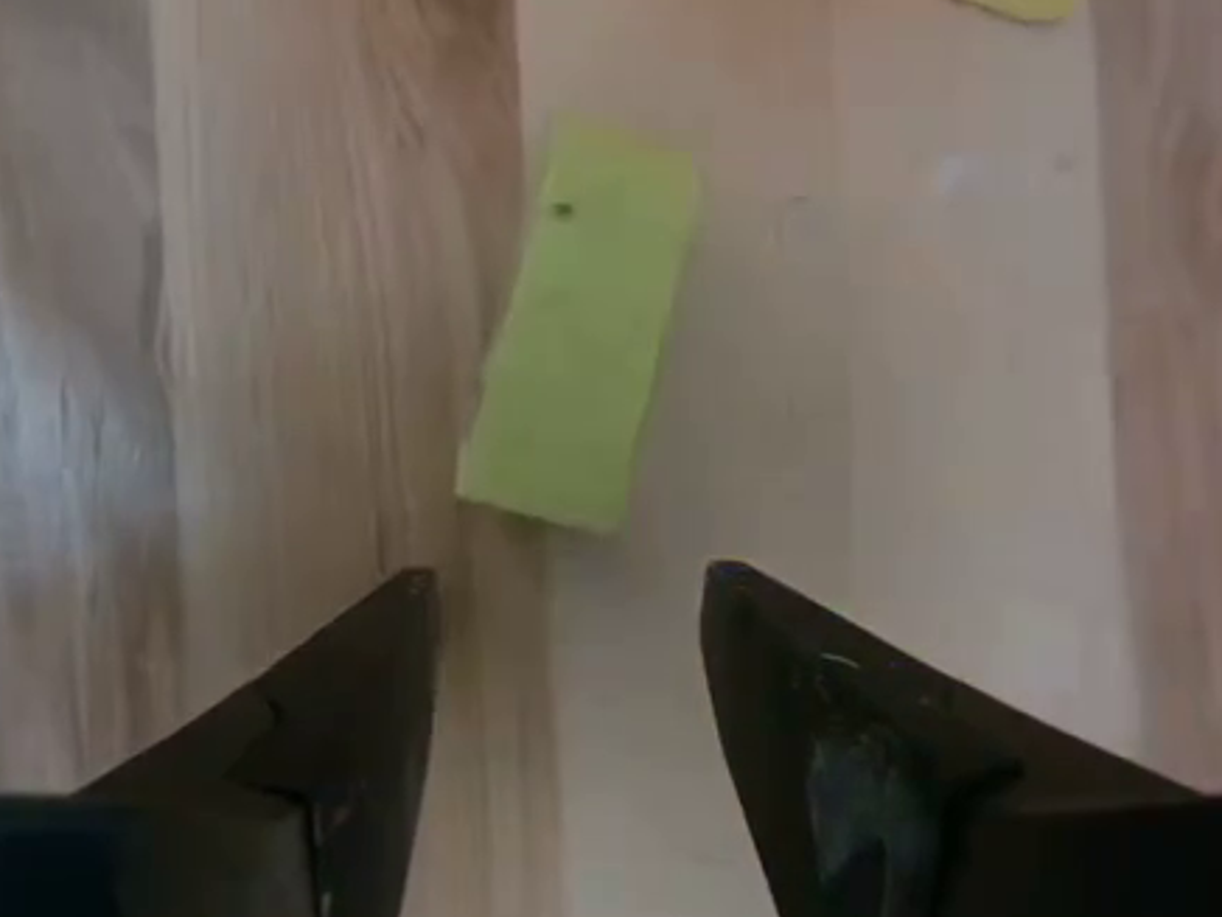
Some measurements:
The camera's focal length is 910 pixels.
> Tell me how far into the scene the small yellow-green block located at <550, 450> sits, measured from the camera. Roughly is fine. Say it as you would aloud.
Eleven centimetres.
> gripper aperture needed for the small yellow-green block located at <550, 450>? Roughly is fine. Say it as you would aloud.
Two centimetres.
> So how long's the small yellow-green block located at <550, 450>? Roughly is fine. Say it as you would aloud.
Five centimetres.
